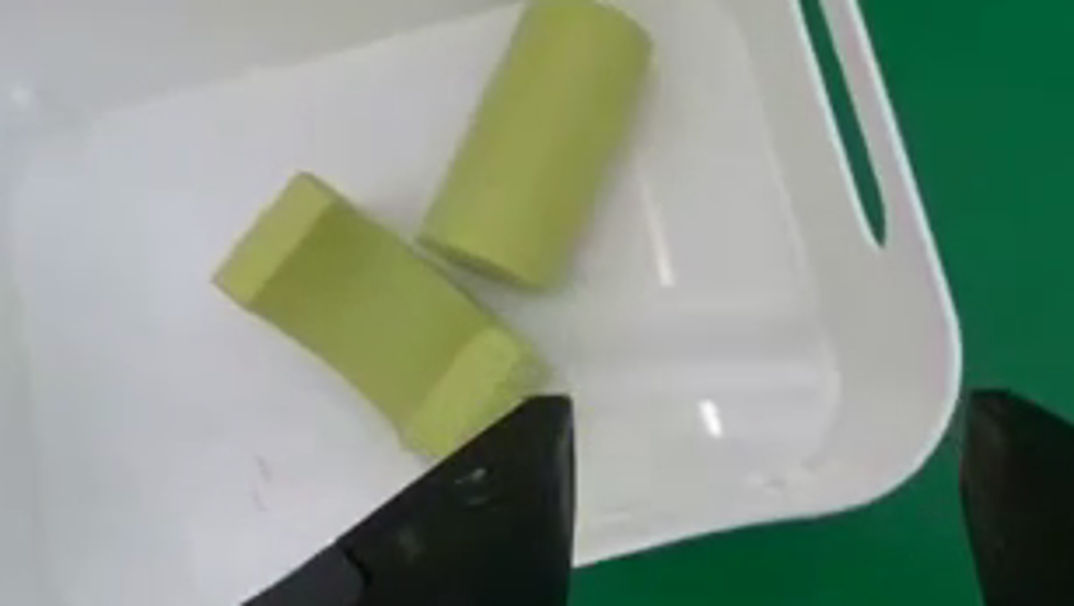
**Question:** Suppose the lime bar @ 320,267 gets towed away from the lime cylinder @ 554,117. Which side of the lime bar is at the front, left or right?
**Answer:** left

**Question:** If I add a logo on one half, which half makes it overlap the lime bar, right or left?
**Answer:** left

